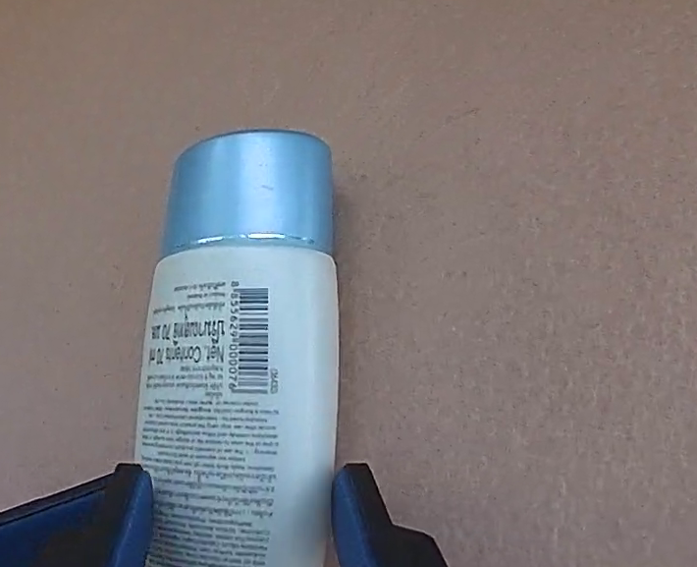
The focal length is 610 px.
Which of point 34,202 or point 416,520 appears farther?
point 34,202

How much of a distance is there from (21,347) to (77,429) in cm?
4.2

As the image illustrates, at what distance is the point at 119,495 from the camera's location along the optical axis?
100 millimetres

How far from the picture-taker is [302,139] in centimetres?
13.9

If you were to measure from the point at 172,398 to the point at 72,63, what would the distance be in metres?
0.172

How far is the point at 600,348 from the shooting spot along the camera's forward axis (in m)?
0.123

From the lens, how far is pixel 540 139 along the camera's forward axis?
143 millimetres

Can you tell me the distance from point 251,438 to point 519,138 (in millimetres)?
96

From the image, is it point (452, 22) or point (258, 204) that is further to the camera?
point (452, 22)

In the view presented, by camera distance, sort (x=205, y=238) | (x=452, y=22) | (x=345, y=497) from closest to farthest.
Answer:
(x=345, y=497) < (x=205, y=238) < (x=452, y=22)

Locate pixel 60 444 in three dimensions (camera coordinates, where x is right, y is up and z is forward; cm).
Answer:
(-8.6, -4.8, 16.3)

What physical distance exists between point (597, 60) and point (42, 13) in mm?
248

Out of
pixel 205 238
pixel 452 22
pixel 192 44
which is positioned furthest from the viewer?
pixel 192 44

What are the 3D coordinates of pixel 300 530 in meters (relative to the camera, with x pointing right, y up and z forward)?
(-0.008, -0.049, 0.114)

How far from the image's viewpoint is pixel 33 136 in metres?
0.216

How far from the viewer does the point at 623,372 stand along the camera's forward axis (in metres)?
0.120

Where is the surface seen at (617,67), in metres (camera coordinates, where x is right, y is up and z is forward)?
(0.072, 0.056, 0.141)

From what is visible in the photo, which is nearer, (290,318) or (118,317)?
(290,318)

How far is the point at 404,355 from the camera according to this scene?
0.138 meters

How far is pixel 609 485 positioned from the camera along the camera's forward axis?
0.372 ft

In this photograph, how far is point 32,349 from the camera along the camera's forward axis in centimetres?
17.9

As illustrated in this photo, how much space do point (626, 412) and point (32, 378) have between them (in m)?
0.171

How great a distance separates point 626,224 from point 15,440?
0.615 feet
